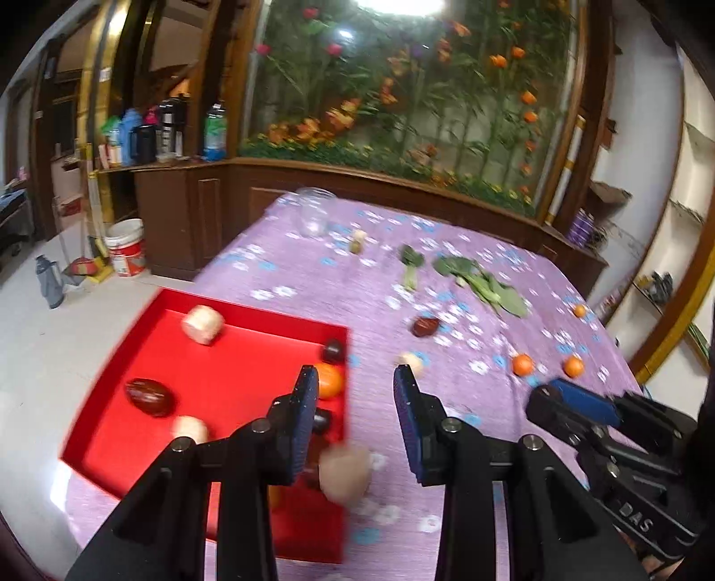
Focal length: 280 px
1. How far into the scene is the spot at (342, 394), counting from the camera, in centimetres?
about 24.7 centimetres
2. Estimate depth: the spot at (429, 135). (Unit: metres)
about 1.195 metres
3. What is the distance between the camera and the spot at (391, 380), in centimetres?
about 29.3 centimetres
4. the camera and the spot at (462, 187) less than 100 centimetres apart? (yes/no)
no
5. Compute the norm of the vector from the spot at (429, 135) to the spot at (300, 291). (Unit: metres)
about 1.249 metres
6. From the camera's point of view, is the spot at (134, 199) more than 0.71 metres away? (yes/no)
yes
